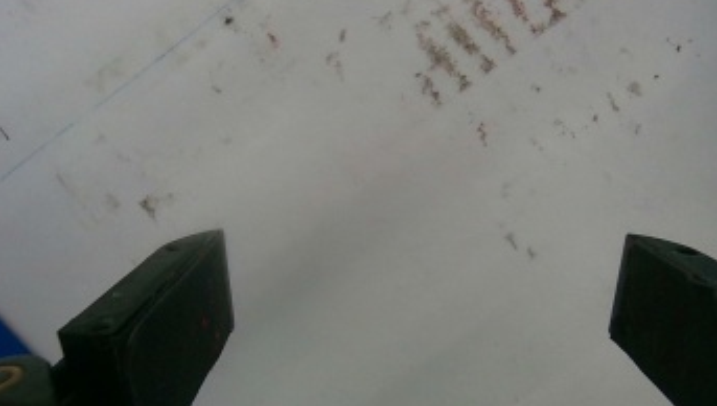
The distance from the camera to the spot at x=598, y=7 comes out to 18 cm.
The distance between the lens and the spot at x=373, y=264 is 19 cm.
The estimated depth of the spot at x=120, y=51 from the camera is 18 cm.
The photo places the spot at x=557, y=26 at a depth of 18 cm.
